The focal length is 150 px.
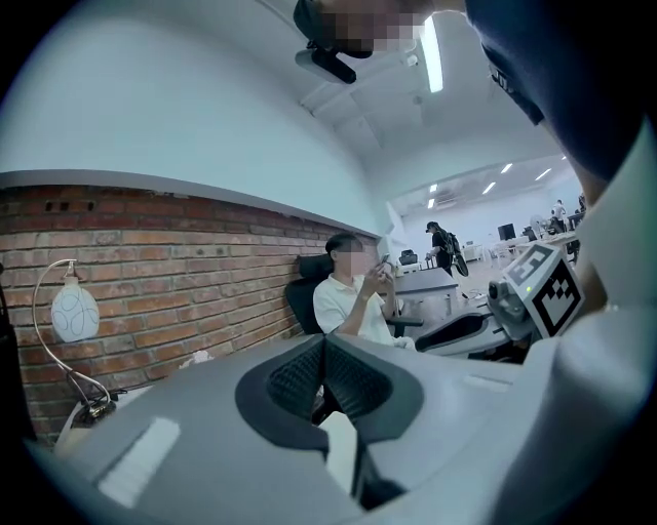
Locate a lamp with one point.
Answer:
[73, 314]

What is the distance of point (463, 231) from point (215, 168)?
6496 mm

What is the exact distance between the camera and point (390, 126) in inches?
88.32

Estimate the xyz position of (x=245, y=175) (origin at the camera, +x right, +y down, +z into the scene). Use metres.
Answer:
(-0.363, -0.390, 0.613)

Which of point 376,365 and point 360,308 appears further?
point 360,308

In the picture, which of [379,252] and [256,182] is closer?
[256,182]

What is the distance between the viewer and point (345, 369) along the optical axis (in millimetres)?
83

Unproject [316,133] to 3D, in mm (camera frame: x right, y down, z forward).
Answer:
(-91, -1323, 1348)

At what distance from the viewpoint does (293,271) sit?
3.112 ft

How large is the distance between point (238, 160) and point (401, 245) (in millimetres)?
4712

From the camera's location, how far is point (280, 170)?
32.05 inches

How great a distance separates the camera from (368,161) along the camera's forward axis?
108.79 inches

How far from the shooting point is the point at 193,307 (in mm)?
472

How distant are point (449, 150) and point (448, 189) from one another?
9.839 ft

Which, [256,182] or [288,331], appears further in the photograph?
[288,331]

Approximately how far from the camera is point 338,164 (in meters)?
1.631

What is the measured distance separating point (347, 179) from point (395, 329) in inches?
66.14

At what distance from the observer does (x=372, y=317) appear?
0.803 metres
